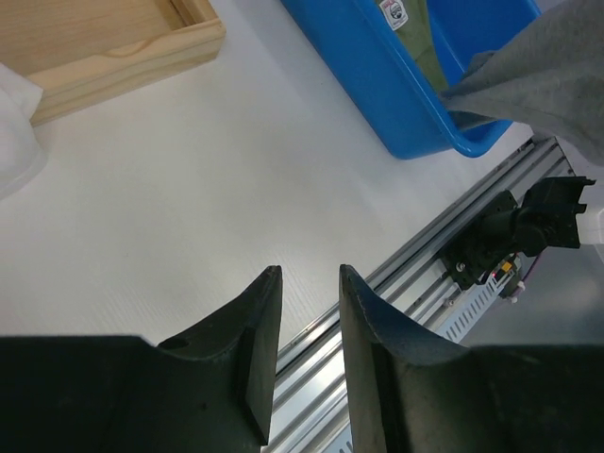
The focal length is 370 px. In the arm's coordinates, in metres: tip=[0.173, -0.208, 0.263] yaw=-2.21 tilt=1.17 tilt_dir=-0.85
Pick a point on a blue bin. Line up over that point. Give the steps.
Blue bin: at (349, 32)
Going straight down, the gripper lands at: (198, 301)
Gap right in the picture ≈ 0.131 m
Gap up in the picture ≈ 0.304 m
Picture right, in the arm's axes = (cos(yaw), sin(yaw)) = (cos(-2.21), sin(-2.21)) = (-0.597, -0.803)
Picture up, in the arm's axes = (-sin(yaw), cos(yaw)) = (0.803, -0.597)
Move = gap right × picture right + gap up × picture up = 0.131 × (-0.597, -0.803) + 0.304 × (0.803, -0.597) = (0.166, -0.287) m
New position = tip + move = (0.173, -0.208) + (0.166, -0.287) = (0.339, -0.495) m
Distance to move = √(0.166² + (-0.287)²) = 0.332 m
Lined up to begin with (within 0.02 m)? 0.332 ≥ 0.02, so no
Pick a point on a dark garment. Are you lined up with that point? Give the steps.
Dark garment: at (542, 82)
Going straight down, the gripper lands at: (198, 301)
Gap right in the picture ≈ 0.231 m
Gap up in the picture ≈ 0.178 m
Picture right, in the arm's axes = (cos(yaw), sin(yaw)) = (cos(-2.21), sin(-2.21)) = (-0.597, -0.803)
Picture up, in the arm's axes = (-sin(yaw), cos(yaw)) = (0.803, -0.597)
Move = gap right × picture right + gap up × picture up = 0.231 × (-0.597, -0.803) + 0.178 × (0.803, -0.597) = (0.005, -0.292) m
New position = tip + move = (0.173, -0.208) + (0.005, -0.292) = (0.178, -0.500) m
Distance to move = √(0.005² + (-0.292)²) = 0.292 m
Lined up (within 0.02 m)? 0.292 ≥ 0.02, so no
